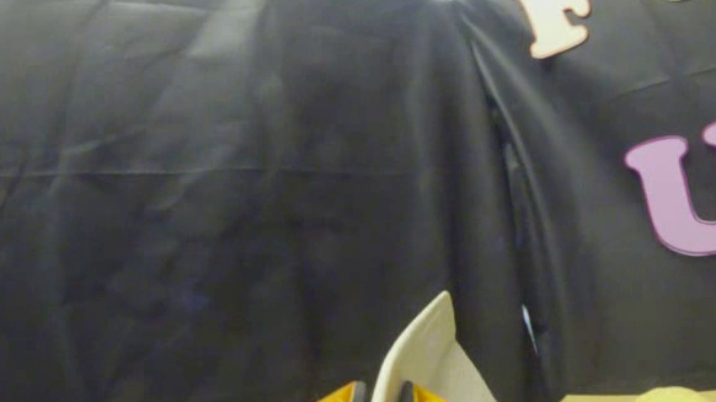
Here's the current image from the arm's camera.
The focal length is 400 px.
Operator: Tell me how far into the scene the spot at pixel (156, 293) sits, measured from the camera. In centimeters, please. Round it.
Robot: 61 cm
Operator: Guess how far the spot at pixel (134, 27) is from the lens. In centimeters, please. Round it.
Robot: 72 cm
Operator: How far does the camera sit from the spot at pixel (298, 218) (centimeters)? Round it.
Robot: 77 cm
